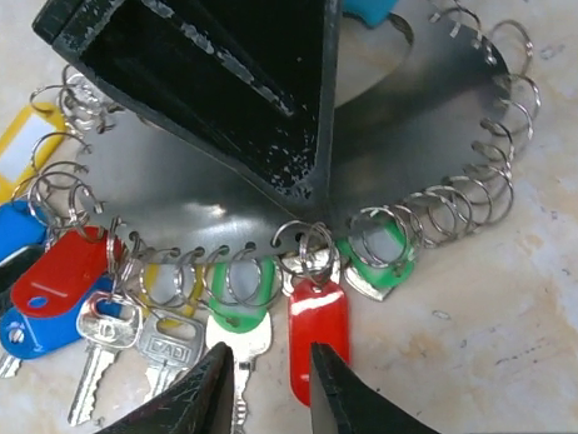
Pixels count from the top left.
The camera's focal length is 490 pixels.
**So if I just push forward from here, do I pass within 20 mm of the green tag seen at (384, 242)? Answer yes or no.**
no

**So if I just push forward from here, do I pass within 14 mm of the green-tagged key seen at (238, 307)? Answer yes or no.**
no

**So if I just push forward from here, do I pass within 50 mm of the yellow-tagged key seen at (4, 169)? Answer yes or no.**
no

**In the direction the gripper is pointing, how far off is the yellow-tagged key seen at (4, 169)?**
91 mm

